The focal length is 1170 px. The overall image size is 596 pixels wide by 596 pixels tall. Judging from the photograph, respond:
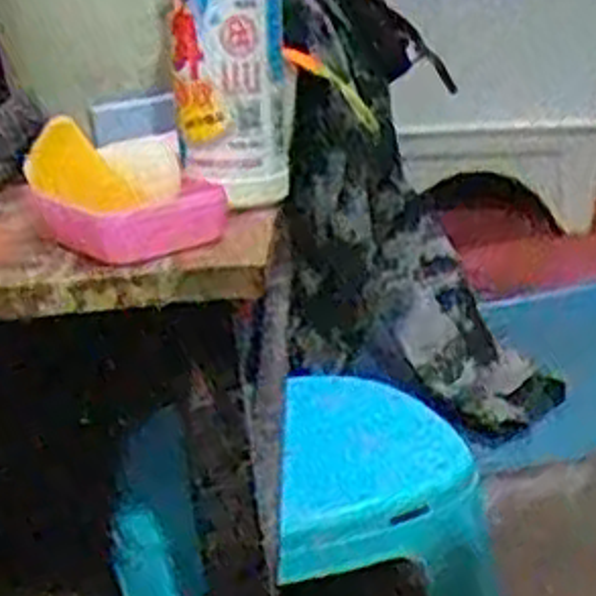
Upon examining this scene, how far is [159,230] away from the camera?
0.581 meters

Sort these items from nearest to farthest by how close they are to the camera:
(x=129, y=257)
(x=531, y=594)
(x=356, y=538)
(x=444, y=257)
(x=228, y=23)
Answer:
(x=129, y=257), (x=228, y=23), (x=356, y=538), (x=531, y=594), (x=444, y=257)

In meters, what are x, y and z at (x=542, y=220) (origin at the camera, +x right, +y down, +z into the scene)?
(0.426, -0.134, 2.019)

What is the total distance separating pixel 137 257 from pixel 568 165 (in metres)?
1.539

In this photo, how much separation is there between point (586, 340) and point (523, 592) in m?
0.496

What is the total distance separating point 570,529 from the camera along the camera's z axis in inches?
45.98

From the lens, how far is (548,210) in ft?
6.596

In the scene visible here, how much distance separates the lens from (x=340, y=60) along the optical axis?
140.1 centimetres

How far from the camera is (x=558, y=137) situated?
196.7 centimetres

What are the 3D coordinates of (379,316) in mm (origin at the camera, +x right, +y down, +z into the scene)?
(105, 24, 1499)

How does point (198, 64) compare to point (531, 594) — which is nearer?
point (198, 64)

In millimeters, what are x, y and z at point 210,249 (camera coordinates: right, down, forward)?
(-45, -25, 608)

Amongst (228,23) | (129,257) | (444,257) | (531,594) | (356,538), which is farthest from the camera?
(444,257)

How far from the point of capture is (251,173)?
65.5 centimetres

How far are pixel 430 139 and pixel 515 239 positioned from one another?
272 mm

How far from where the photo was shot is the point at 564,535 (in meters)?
1.165

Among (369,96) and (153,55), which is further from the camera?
(369,96)

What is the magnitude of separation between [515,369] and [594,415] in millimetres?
112

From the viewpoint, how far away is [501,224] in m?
1.984

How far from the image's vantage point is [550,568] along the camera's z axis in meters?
1.138

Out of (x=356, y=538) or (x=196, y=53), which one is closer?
(x=196, y=53)

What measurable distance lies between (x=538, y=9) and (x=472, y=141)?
0.227m

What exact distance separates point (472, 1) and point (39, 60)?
3.453 ft
